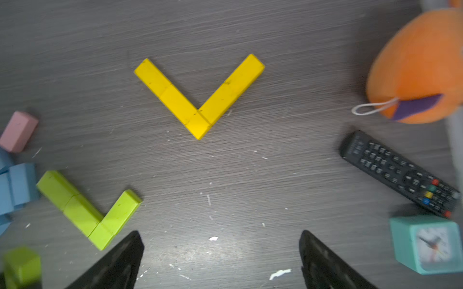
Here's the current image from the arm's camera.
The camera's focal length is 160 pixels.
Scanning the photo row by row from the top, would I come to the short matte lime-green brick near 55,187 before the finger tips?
Yes.
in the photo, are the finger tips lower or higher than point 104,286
Higher.
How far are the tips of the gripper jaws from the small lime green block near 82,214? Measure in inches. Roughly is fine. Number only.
11
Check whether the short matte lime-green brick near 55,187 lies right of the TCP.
No.
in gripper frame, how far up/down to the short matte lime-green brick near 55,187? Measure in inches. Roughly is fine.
down: 3
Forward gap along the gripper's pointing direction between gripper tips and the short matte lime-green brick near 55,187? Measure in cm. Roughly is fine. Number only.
14
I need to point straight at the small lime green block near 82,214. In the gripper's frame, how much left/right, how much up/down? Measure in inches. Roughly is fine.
left: 9 and down: 5
